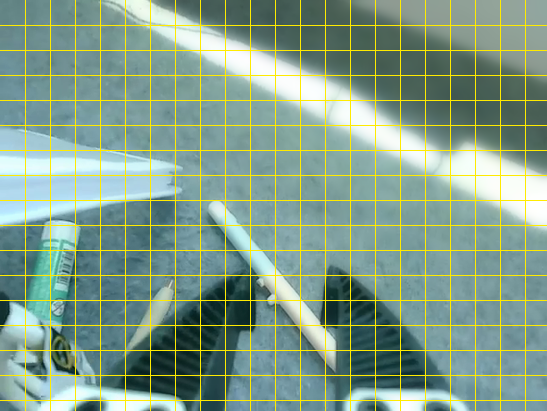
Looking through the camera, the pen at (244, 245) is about 9.6 inches away.
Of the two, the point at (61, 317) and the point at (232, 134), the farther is the point at (232, 134).
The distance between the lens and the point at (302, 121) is 12.1 inches.
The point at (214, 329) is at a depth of 3.9 inches.
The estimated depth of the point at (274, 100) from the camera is 12.4 inches.
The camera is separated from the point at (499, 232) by 10.8 inches.
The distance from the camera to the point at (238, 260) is 9.8 inches.
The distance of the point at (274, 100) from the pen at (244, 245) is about 5.3 inches.
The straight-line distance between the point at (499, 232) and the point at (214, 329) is 9.7 inches.
